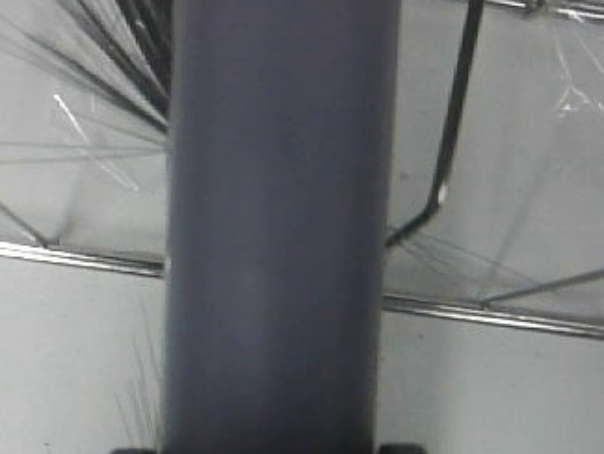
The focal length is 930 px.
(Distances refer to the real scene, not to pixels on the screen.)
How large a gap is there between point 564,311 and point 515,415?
3.0cm

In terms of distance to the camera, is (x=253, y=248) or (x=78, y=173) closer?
(x=253, y=248)

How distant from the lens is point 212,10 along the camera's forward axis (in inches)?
4.28

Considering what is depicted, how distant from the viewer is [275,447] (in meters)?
0.105

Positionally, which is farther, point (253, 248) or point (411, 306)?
point (411, 306)

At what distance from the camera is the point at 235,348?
0.348ft

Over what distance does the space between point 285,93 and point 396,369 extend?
145 mm

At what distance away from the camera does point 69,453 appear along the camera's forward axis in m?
0.230

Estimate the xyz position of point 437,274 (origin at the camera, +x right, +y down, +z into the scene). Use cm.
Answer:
(3.5, 1.2, 24.1)

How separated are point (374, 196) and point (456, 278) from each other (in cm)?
13.4

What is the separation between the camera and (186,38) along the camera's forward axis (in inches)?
4.42

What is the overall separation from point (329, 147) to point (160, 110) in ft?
0.458

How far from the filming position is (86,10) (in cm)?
24.1

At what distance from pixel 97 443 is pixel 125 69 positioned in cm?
9.6

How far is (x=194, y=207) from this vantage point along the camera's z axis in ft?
0.358

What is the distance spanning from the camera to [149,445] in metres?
0.232

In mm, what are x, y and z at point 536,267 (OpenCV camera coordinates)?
(60, 10, 244)

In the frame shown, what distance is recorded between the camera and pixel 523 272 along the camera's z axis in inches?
9.57

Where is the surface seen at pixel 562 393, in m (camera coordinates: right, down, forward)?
(0.067, 0.043, 0.241)
